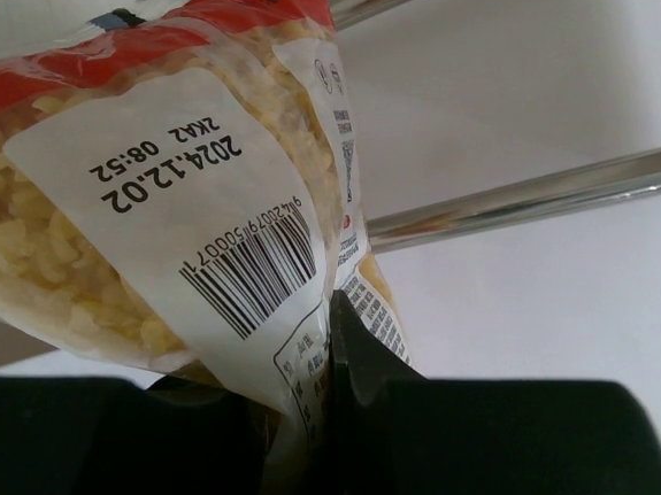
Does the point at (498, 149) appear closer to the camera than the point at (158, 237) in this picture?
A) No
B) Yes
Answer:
A) No
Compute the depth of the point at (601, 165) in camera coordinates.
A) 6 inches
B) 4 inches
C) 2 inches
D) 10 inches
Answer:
D) 10 inches
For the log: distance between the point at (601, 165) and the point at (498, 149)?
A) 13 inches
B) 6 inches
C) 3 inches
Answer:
C) 3 inches
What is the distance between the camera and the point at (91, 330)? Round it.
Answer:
3 inches
